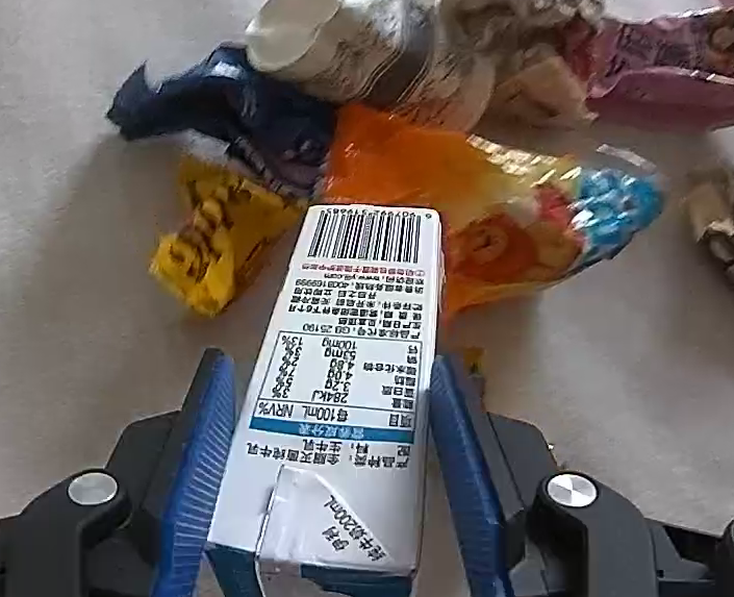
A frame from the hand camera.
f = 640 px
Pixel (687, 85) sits 288mm from the camera.
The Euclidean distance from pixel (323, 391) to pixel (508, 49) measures 201mm.
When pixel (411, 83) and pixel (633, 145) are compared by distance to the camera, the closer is pixel (411, 83).
